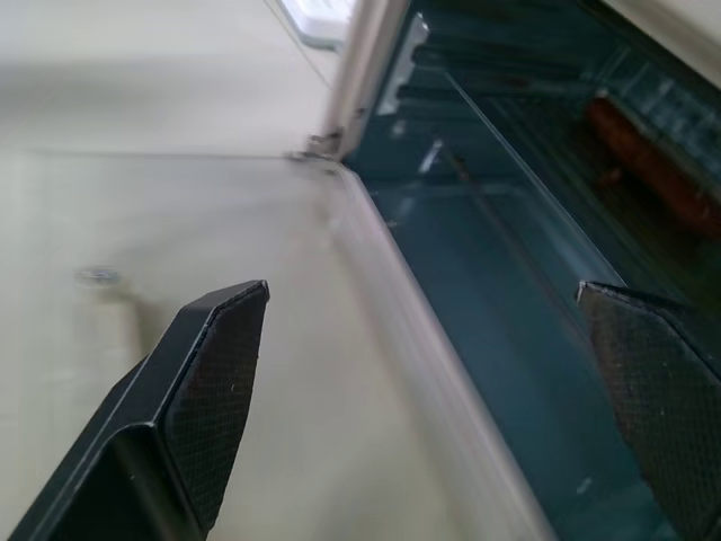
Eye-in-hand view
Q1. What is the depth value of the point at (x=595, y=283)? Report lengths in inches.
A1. 3.8

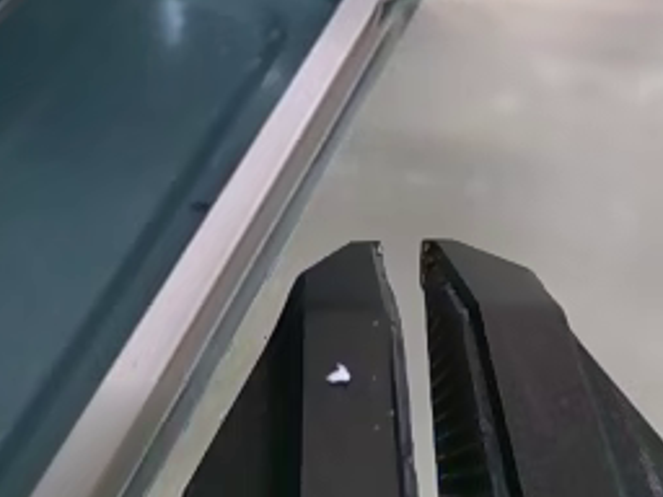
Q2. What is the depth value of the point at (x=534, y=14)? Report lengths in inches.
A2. 13.2

